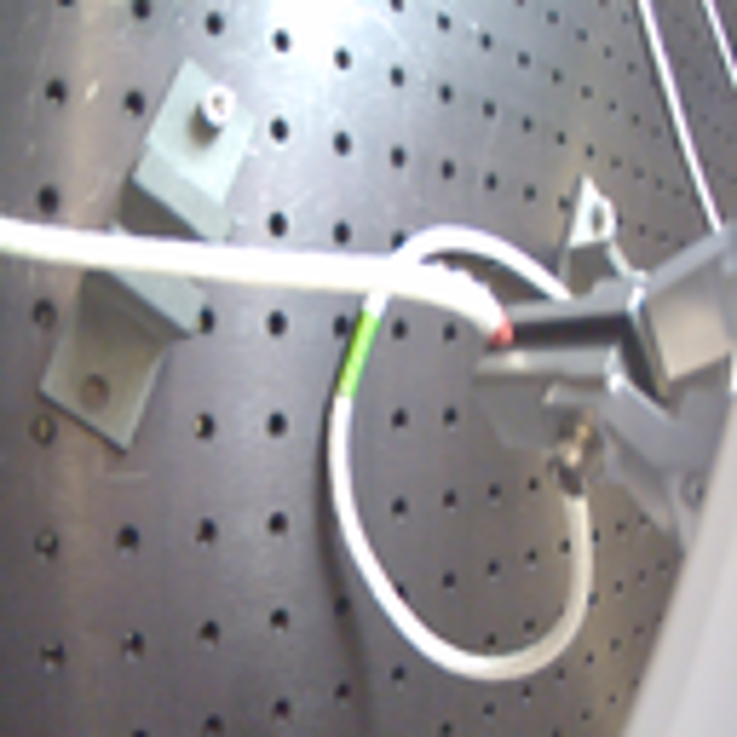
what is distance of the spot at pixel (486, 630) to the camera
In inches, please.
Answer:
It's roughly 9.6 inches from the lens.
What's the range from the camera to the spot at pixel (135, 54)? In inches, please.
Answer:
The camera is 6.5 inches from the spot at pixel (135, 54).
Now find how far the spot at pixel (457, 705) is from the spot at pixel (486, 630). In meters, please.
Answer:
Roughly 0.027 meters.
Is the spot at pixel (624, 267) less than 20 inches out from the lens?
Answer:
Yes
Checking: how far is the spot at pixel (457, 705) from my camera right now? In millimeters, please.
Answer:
Roughly 235 millimeters from the viewpoint.
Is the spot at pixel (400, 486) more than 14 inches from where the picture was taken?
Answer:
No
